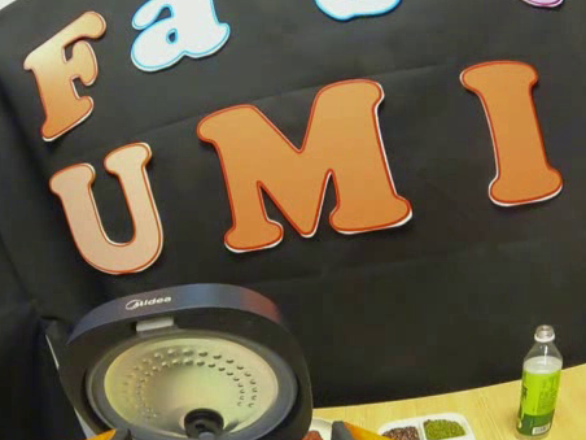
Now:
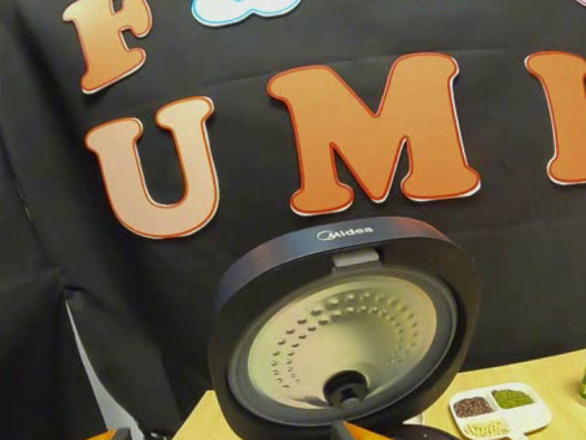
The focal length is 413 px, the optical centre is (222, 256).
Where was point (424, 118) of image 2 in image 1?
[349, 150]
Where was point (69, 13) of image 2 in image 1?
[28, 62]
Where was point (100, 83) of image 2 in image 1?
[57, 131]
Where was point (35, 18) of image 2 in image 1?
[2, 66]
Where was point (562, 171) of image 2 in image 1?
[505, 192]
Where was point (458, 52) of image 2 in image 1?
[384, 75]
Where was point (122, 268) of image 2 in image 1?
[92, 298]
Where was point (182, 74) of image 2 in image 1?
[124, 120]
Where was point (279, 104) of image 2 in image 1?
[208, 146]
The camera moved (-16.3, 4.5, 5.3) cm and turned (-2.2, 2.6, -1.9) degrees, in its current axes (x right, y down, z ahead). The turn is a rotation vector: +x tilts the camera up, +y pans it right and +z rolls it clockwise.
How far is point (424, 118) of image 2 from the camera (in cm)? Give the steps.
In image 1: (349, 150)
Lens distortion: too large to triangulate
Depth by eye ≈ 65.3 cm
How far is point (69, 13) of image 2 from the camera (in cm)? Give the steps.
In image 1: (28, 62)
Lens distortion: too large to triangulate
Depth by eye ≈ 85.2 cm
